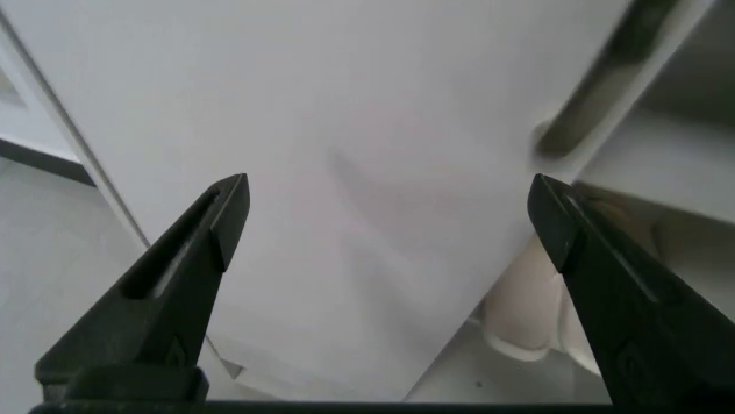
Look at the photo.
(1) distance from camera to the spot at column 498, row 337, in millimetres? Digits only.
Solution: 352
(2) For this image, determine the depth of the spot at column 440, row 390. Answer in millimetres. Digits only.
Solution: 492
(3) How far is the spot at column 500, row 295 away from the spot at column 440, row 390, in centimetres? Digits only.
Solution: 19.2
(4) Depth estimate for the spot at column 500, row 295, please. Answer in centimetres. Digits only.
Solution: 37.7
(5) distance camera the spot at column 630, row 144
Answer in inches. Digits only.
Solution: 10.1
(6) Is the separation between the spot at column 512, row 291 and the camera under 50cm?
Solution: Yep.
